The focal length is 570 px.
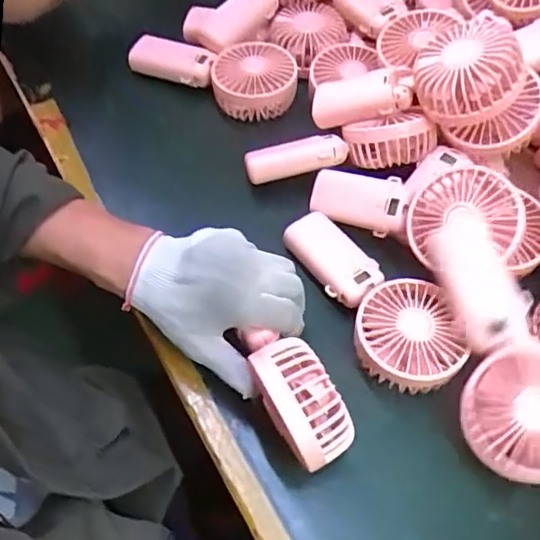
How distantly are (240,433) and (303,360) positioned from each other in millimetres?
96

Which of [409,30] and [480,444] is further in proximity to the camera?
[409,30]

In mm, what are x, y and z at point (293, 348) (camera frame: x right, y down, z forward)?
(16, 53, 380)

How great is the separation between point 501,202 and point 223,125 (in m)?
0.307

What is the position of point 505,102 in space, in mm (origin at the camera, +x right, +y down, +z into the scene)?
(190, -135, 458)

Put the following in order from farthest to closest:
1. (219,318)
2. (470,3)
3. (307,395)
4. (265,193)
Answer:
1. (470,3)
2. (265,193)
3. (219,318)
4. (307,395)

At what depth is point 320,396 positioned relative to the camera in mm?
363

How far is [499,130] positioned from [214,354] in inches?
12.75

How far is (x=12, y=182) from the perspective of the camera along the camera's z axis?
44.2cm

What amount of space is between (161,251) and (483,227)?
0.798 ft

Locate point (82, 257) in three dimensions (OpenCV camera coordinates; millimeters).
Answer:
(-141, -10, 428)

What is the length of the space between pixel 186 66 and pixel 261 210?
18.6 cm

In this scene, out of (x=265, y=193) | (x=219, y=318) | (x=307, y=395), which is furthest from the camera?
(x=265, y=193)

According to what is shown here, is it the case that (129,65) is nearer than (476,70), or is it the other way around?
(476,70)

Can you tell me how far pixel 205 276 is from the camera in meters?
0.403

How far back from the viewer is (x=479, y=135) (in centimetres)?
50.4

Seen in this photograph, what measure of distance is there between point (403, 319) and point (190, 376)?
6.77 inches

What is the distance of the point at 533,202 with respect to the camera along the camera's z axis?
0.499m

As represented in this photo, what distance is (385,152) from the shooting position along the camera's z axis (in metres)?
0.527

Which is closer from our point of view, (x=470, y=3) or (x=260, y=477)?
(x=260, y=477)

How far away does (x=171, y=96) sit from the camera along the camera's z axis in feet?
2.096

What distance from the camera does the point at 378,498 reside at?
0.418 metres

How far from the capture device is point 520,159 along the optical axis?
22.12 inches
